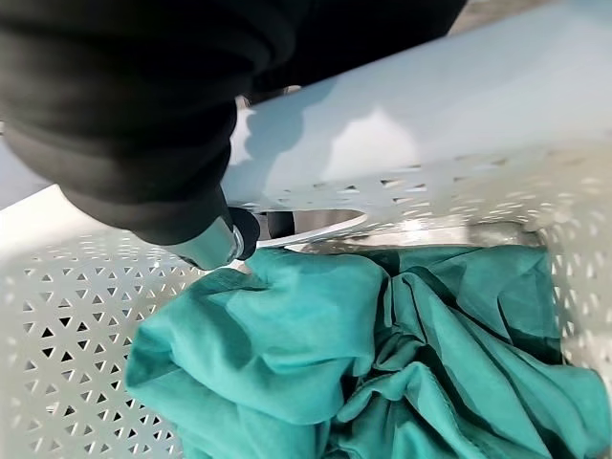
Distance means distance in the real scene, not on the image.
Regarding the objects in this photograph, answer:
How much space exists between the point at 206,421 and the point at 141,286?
105 millimetres

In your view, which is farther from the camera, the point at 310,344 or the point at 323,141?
the point at 310,344

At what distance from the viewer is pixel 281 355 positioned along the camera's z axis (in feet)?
0.471

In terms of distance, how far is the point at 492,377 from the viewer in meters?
0.132

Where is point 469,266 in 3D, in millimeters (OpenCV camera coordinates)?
(96, 12, 163)

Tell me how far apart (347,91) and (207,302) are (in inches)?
5.15

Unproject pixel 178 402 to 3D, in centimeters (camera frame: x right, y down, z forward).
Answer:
(-5.7, 8.0, 15.3)

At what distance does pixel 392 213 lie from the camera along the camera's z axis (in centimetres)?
12.7

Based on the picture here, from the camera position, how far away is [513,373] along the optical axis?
134mm

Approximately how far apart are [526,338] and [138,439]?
0.784 feet

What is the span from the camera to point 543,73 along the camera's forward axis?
0.055 metres

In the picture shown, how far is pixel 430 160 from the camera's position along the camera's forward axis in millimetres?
72

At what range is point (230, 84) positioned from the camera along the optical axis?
0.167 ft

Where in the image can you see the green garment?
(382, 374)

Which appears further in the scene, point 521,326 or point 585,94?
point 521,326

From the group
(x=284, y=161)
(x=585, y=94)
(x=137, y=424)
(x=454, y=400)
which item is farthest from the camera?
(x=137, y=424)

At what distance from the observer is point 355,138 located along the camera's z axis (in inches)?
2.83

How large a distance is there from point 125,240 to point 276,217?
0.261 ft
